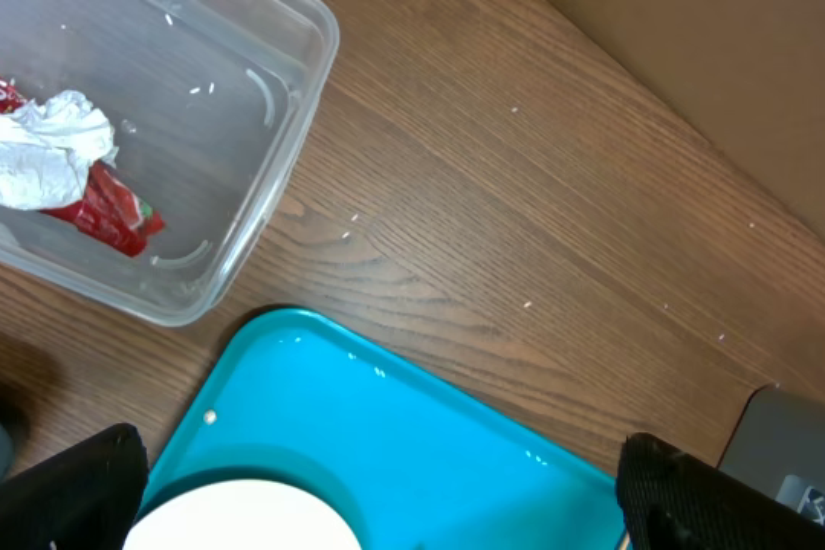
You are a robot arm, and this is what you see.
fingertips to the red wrapper at 109,214 under 60 cm? -> yes
fingertips to the white tissue under 10 cm? -> no
